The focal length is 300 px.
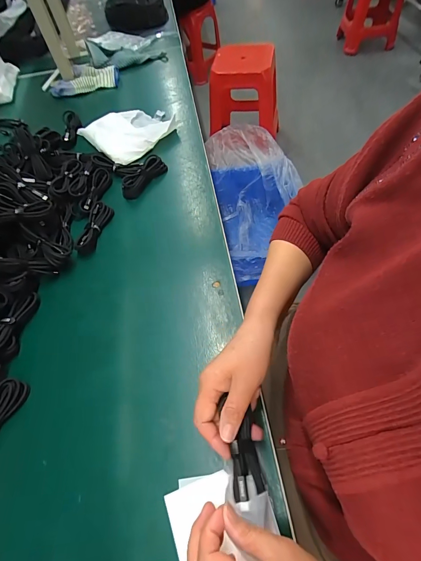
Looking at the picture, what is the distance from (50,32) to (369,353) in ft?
3.38

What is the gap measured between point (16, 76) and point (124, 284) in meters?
0.80

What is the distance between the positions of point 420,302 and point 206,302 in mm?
290

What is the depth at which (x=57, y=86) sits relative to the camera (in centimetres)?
82.2

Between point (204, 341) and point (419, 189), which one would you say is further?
point (204, 341)

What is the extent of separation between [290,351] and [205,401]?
0.10m

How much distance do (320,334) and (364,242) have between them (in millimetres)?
80

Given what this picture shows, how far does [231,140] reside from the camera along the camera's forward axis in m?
1.56

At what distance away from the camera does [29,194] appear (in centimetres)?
53.4

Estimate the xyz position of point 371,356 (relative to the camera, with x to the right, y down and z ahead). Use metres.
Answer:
(0.112, 0.053, 0.208)

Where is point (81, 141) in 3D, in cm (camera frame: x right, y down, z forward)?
(-31.0, -33.4, 71.8)

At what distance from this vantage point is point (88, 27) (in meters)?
0.94

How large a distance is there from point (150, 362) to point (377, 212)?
12.26 inches

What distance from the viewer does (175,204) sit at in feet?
1.87

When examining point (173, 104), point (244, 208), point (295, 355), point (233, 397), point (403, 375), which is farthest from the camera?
point (244, 208)

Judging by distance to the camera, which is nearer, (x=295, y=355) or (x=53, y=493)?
(x=295, y=355)

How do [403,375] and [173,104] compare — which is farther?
[173,104]

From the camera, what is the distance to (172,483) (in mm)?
325

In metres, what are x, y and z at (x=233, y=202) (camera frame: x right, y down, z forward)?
(0.124, -0.416, 1.584)

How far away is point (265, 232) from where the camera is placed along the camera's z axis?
4.877 ft

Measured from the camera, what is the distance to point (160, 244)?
1.723ft

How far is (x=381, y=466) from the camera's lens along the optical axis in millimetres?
189

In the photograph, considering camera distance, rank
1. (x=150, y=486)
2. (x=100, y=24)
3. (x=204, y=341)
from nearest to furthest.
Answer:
(x=150, y=486) < (x=204, y=341) < (x=100, y=24)
